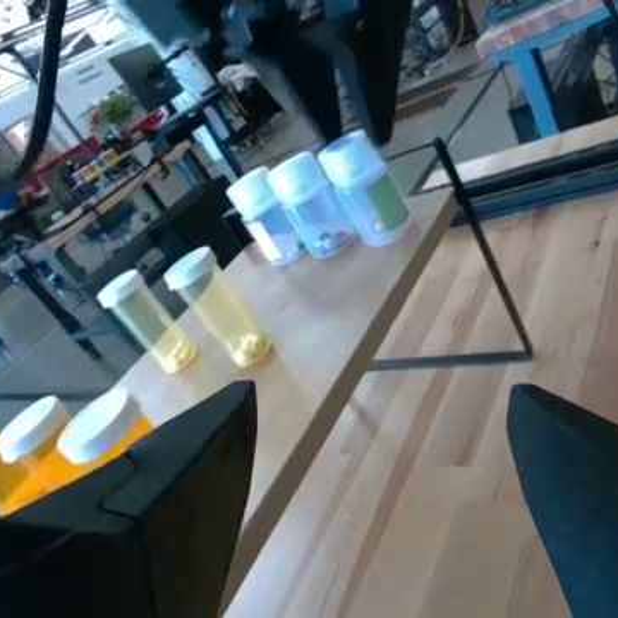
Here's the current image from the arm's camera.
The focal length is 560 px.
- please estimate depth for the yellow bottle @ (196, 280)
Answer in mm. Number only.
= 274
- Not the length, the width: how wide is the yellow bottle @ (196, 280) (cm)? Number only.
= 2.2
